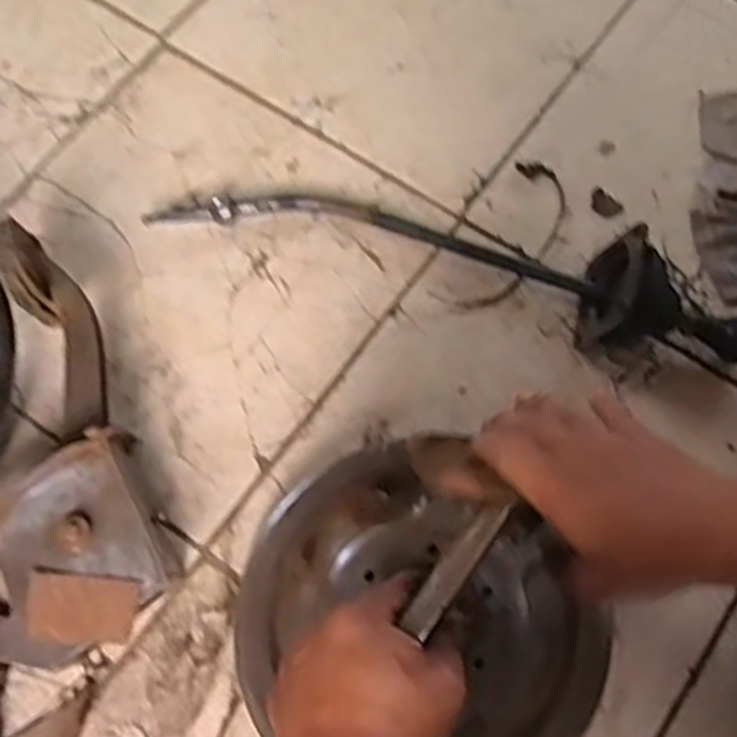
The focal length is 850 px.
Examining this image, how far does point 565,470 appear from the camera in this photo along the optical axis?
0.428m

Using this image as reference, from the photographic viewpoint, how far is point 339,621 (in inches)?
16.06

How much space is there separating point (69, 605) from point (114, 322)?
0.904ft

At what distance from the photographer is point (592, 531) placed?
0.402m

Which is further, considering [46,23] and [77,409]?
[46,23]

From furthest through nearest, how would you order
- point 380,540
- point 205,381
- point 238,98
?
point 238,98, point 205,381, point 380,540

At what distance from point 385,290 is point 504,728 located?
1.331ft

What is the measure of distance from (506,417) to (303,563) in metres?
0.303

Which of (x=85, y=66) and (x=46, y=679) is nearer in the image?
(x=46, y=679)

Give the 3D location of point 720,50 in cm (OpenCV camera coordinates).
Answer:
(37.2, -33.6, 87.3)

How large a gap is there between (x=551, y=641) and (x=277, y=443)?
0.976ft

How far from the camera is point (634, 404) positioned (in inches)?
29.81

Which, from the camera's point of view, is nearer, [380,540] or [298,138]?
[380,540]

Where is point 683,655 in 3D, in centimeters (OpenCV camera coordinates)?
(26.1, 23.9, 68.4)

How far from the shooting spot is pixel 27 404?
81.6 centimetres

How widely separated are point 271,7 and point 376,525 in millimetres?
578

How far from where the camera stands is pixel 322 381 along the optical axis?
804 millimetres

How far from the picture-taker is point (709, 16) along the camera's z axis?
2.926ft

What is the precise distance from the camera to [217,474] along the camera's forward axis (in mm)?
784

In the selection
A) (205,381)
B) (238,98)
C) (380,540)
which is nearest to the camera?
(380,540)

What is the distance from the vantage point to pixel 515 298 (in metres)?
0.812

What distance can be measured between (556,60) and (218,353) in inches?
18.33

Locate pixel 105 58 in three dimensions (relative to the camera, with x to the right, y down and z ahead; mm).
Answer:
(-278, -329, 934)
